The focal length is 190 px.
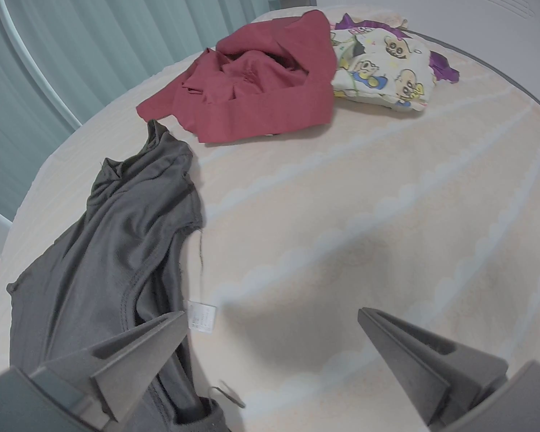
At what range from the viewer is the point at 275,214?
151 millimetres

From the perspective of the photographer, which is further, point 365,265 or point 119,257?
point 119,257

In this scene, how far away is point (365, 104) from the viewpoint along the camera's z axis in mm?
209

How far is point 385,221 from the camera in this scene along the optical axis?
12.9cm

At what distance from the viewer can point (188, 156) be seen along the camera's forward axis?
7.56 inches

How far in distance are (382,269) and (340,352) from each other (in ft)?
0.197

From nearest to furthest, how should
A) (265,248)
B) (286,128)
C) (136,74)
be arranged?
(265,248) → (286,128) → (136,74)

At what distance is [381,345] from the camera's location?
0.212ft

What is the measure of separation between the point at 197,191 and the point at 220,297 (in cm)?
10.6

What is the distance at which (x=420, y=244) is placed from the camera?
0.113 metres

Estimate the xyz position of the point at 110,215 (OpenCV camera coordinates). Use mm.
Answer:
(-181, -2, 172)

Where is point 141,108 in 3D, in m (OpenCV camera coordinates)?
(-0.252, -0.213, 0.294)

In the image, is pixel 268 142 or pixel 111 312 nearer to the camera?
pixel 111 312

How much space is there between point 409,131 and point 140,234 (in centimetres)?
30.5

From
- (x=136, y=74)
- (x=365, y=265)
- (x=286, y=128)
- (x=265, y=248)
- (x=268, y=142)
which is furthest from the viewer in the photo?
(x=136, y=74)

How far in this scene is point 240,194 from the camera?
169mm

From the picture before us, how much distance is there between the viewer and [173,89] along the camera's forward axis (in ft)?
0.896

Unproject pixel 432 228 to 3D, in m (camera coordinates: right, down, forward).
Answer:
(0.124, 0.009, 0.116)

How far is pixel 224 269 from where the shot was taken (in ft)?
0.444

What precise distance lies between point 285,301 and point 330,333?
0.035m

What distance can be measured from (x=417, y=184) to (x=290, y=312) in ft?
0.488

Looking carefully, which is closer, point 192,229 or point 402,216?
point 402,216

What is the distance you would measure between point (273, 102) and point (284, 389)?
0.225 meters
